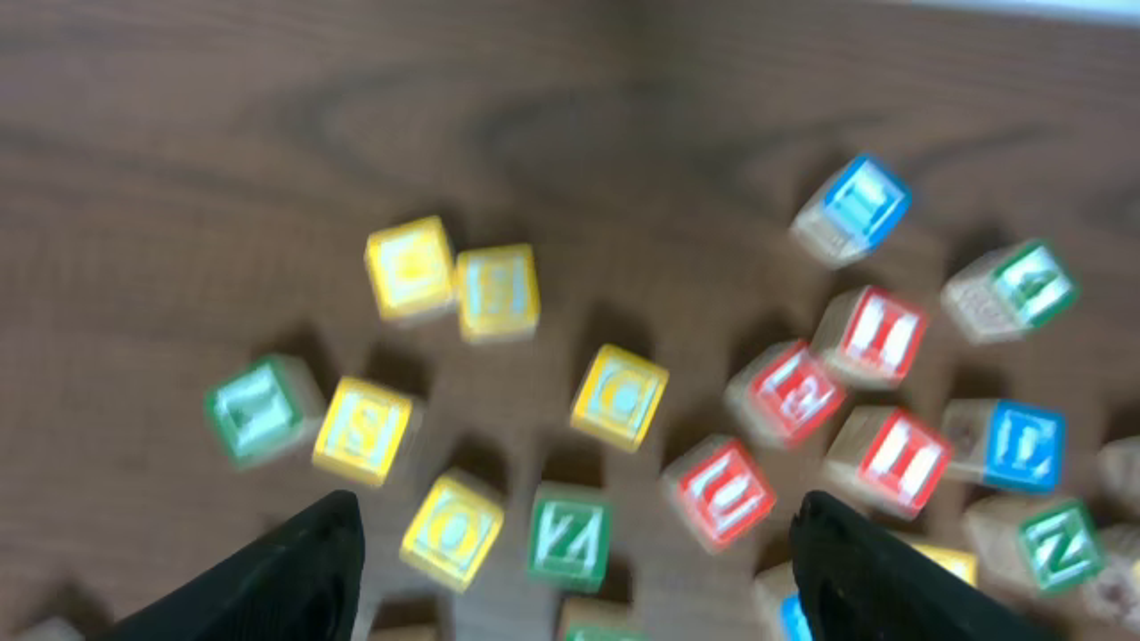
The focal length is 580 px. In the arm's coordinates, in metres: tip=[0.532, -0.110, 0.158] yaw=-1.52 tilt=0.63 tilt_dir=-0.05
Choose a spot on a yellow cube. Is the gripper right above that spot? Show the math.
Yellow cube: at (624, 385)
Going straight down, the gripper lands at: (542, 461)
Error right in the picture ≈ 0.031 m
Error up in the picture ≈ 0.031 m
Picture right, in the arm's axes = (cos(yaw), sin(yaw)) = (cos(-1.52), sin(-1.52)) = (0.051, -0.999)
Picture up, in the arm's axes = (-sin(yaw), cos(yaw)) = (0.999, 0.051)
Move = error right × picture right + error up × picture up = 0.031 × (0.051, -0.999) + 0.031 × (0.999, 0.051) = (0.033, -0.029) m
Goal = tip + move = (0.532, -0.110) + (0.033, -0.029) = (0.565, -0.139) m
Distance to move = √(0.033² + (-0.029)²) = 0.044 m
Lined up (within 0.02 m)? 0.044 ≥ 0.02, so no
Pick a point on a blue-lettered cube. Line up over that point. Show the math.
Blue-lettered cube: at (1003, 435)
Going straight down, the gripper lands at: (542, 461)
Error right in the picture ≈ 0.187 m
Error up in the picture ≈ 0.013 m
Picture right, in the arm's axes = (cos(yaw), sin(yaw)) = (cos(-1.52), sin(-1.52)) = (0.051, -0.999)
Picture up, in the arm's axes = (-sin(yaw), cos(yaw)) = (0.999, 0.051)
Move = error right × picture right + error up × picture up = 0.187 × (0.051, -0.999) + 0.013 × (0.999, 0.051) = (0.023, -0.186) m
Goal = tip + move = (0.532, -0.110) + (0.023, -0.186) = (0.555, -0.296) m
Distance to move = √(0.023² + (-0.186)²) = 0.187 m
Already lined up (within 0.02 m)? 0.187 ≥ 0.02, so no
